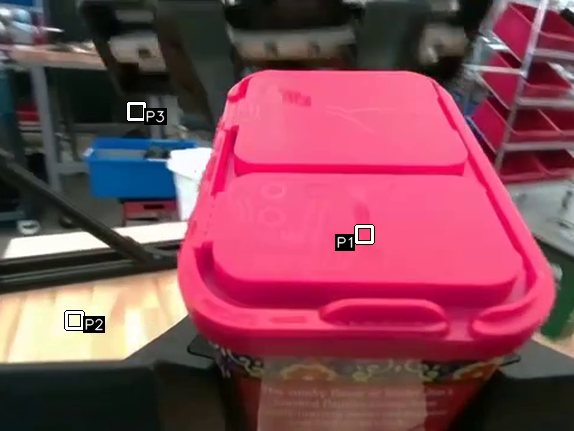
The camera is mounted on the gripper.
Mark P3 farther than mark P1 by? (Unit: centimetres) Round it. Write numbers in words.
three hundred six centimetres
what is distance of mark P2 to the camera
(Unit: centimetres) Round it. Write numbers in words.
fifty-three centimetres
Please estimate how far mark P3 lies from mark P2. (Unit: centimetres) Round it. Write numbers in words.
two hundred ninety centimetres
